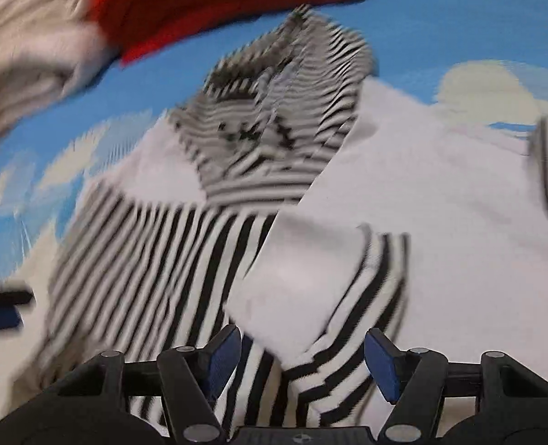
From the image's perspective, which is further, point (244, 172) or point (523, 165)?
point (244, 172)

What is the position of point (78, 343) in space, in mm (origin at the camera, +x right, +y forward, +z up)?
(-174, 253, -100)

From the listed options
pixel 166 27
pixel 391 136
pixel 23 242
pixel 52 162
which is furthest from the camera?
pixel 166 27

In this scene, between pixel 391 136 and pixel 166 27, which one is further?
pixel 166 27

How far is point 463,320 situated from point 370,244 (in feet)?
0.27

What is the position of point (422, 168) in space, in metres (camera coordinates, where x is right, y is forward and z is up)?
(0.119, 0.259, 0.046)

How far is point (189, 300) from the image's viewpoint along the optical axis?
0.800 ft

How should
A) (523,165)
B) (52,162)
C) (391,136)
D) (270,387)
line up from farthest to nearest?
(52,162) → (391,136) → (523,165) → (270,387)

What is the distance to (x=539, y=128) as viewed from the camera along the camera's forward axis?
0.22m

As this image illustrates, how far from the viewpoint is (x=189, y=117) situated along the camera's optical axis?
391mm

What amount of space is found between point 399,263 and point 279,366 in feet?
0.34

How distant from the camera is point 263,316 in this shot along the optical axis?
219 millimetres

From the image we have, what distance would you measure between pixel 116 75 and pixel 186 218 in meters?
0.58

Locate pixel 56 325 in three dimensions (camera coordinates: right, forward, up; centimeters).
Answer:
(-21.7, 27.7, -9.4)

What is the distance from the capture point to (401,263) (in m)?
0.21

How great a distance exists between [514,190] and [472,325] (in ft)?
0.39

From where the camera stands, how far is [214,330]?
0.729 ft

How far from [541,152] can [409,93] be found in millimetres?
167

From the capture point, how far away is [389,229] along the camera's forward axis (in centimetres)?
23.3

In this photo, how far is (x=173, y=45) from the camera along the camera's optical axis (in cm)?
67.5

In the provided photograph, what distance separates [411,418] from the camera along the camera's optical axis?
57mm

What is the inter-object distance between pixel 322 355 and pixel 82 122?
0.61 meters

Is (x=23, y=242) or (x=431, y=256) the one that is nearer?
(x=431, y=256)
